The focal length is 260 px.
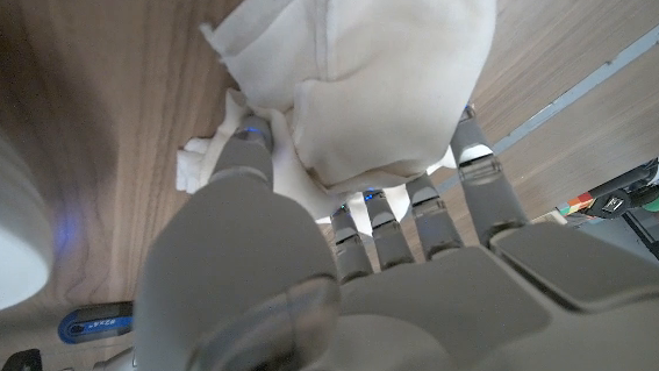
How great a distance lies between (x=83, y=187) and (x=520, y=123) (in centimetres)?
30.4

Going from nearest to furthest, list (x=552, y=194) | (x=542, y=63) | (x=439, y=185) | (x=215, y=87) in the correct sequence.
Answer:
(x=215, y=87), (x=542, y=63), (x=439, y=185), (x=552, y=194)

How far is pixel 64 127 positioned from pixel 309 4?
0.125 metres

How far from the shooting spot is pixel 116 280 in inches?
10.12

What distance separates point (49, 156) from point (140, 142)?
0.044m

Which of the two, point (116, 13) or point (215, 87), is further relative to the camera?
point (215, 87)

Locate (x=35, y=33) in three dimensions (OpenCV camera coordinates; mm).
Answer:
(-105, -50, 94)

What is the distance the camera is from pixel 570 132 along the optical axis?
9.06 inches

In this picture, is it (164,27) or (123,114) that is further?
(123,114)

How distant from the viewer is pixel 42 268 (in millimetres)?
94

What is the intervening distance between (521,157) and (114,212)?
341mm

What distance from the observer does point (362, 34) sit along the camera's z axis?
0.098 m

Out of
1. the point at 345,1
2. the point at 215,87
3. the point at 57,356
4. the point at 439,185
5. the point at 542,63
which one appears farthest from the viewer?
the point at 57,356

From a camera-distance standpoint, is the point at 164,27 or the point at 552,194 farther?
the point at 552,194

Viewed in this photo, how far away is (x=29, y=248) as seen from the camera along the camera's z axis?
0.086 meters

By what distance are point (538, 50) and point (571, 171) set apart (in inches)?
8.73

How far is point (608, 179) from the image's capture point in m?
0.346

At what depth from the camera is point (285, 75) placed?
0.372 feet

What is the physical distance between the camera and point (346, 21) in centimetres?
9.7

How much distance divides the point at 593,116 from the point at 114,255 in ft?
1.386

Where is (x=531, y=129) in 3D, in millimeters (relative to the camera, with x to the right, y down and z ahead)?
(166, -42, 214)

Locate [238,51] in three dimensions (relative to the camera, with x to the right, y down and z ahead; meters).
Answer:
(-0.038, -0.051, 0.111)

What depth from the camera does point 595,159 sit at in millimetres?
290
